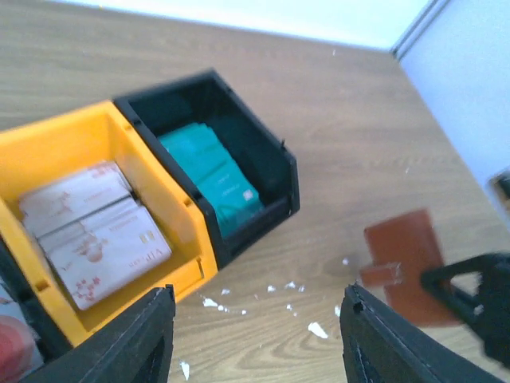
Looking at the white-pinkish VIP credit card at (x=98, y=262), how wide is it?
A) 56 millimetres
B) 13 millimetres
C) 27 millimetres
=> A) 56 millimetres
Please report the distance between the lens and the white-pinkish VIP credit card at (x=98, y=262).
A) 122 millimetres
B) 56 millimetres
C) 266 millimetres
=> C) 266 millimetres
